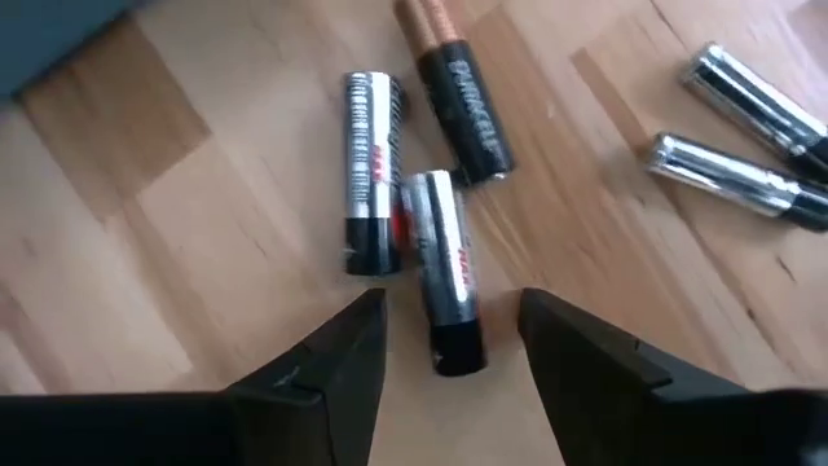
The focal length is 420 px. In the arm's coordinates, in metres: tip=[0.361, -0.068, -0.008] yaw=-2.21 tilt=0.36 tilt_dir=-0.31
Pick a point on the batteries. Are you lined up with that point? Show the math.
Batteries: at (440, 264)
Spot straight below the gripper: (462, 306)
Offset right in the image: about -0.005 m
Offset up in the image: about 0.011 m
Image right, in the arm's axes = (cos(yaw), sin(yaw)) = (cos(-2.21), sin(-2.21)) = (-0.597, -0.803)
Image up, in the arm's axes = (-sin(yaw), cos(yaw)) = (0.803, -0.597)
Move = offset right * image right + offset up * image up = -0.005 * (-0.597, -0.803) + 0.011 * (0.803, -0.597) = (0.012, -0.003) m
New position = tip + move = (0.361, -0.068) + (0.012, -0.003) = (0.373, -0.071) m
Distance to move = sqrt(0.012^2 + (-0.003)^2) = 0.012 m
Lined up (within 0.02 m)? 0.012 < 0.02, so yes
